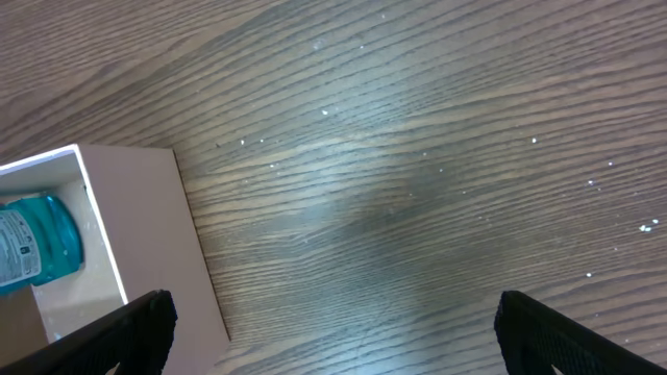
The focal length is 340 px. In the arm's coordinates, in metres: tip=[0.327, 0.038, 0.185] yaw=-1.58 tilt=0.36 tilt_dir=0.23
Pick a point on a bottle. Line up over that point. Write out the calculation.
Bottle: pixel (40, 240)
Where the gripper would land: (352, 209)
Gap right in the image ≈ -0.261 m
Gap up in the image ≈ -0.026 m
Image right, in the arm's axes = (cos(yaw), sin(yaw)) = (cos(-1.58), sin(-1.58)) = (-0.009, -1.000)
Image up, in the arm's axes = (-sin(yaw), cos(yaw)) = (1.000, -0.009)
Move = gap right * image right + gap up * image up = -0.261 * (-0.009, -1.000) + (-0.026) * (1.000, -0.009) = (-0.024, 0.261) m
New position = tip + move = (0.327, 0.038) + (-0.024, 0.261) = (0.303, 0.299) m
Distance to move = sqrt((-0.024)^2 + 0.261^2) = 0.262 m
Lined up to begin with (within 0.02 m)? 0.262 >= 0.02, so no
